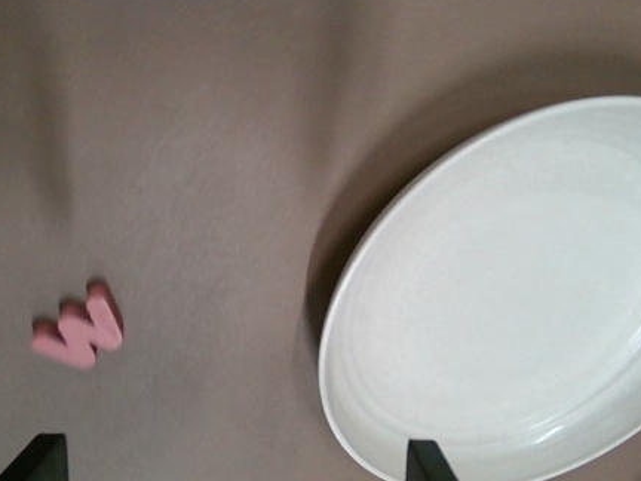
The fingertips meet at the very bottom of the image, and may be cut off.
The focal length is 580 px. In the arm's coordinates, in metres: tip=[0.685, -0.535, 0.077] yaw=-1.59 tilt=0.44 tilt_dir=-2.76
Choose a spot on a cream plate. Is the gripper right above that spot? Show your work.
Cream plate: pixel (548, 284)
Spot straight below the gripper: (211, 308)
Error right in the image ≈ 0.151 m
Error up in the image ≈ -0.007 m, ignoring height (the point only appears above the landing spot because of the viewpoint)
Image right, in the arm's axes = (cos(yaw), sin(yaw)) = (cos(-1.59), sin(-1.59)) = (-0.019, -1.000)
Image up, in the arm's axes = (-sin(yaw), cos(yaw)) = (1.000, -0.019)
Move = error right * image right + error up * image up = 0.151 * (-0.019, -1.000) + (-0.007) * (1.000, -0.019) = (-0.010, -0.151) m
Goal = tip + move = (0.685, -0.535) + (-0.010, -0.151) = (0.675, -0.686) m
Length of the move = sqrt((-0.010)^2 + (-0.151)^2) = 0.151 m
Lined up (within 0.02 m)? 0.151 >= 0.02, so no
